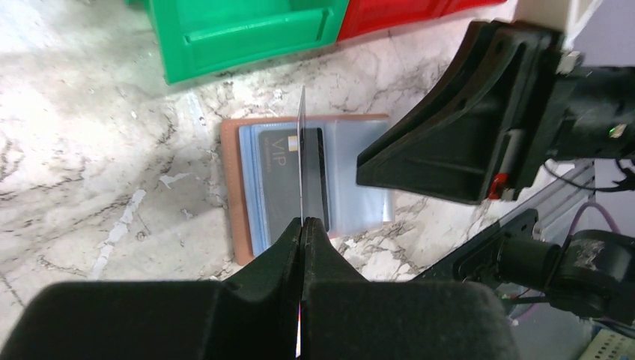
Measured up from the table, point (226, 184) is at 0 cm.
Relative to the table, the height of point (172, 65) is 4 cm.
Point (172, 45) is 5 cm above the table.
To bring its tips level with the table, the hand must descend 10 cm.
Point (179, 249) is 0 cm above the table.
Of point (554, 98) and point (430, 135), point (430, 135) is lower.
